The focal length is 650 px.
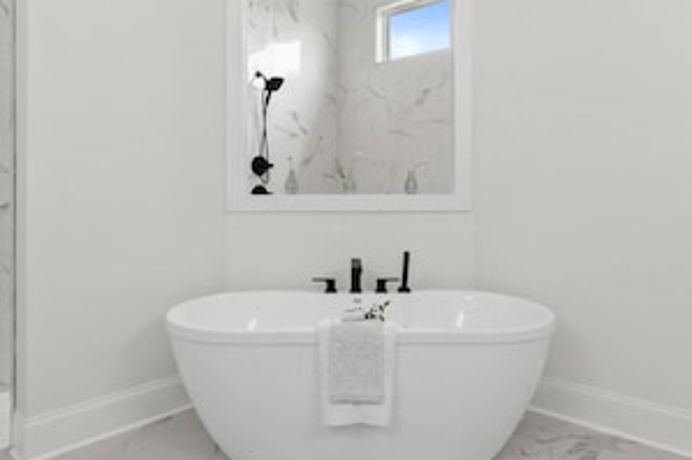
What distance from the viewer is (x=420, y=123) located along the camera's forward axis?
284 centimetres

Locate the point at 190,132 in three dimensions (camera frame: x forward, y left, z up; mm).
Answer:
(2728, 662, 420)

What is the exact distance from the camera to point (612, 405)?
2519 mm

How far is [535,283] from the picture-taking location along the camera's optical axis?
272 cm

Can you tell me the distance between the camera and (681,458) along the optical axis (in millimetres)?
2305

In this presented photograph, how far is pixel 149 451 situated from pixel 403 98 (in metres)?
1.74

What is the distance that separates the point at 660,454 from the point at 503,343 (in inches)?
32.2

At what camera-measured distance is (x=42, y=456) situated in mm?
2281

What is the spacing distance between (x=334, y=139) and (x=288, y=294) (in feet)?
2.35

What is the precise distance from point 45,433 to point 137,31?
4.98ft

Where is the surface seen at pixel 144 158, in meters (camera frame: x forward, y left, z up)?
(2.57, 0.81, 0.29)

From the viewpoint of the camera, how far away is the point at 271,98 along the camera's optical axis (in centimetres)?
285

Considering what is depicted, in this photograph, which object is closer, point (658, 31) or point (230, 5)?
point (658, 31)

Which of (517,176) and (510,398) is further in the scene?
(517,176)

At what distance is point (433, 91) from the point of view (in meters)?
2.83

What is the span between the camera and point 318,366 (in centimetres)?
201

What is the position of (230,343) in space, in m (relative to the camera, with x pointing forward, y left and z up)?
(2.00, 0.36, -0.34)

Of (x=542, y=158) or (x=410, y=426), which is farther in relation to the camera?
(x=542, y=158)

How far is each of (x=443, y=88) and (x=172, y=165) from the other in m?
1.21

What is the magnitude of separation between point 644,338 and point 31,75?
2.37m

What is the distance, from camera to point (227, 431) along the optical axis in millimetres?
2135
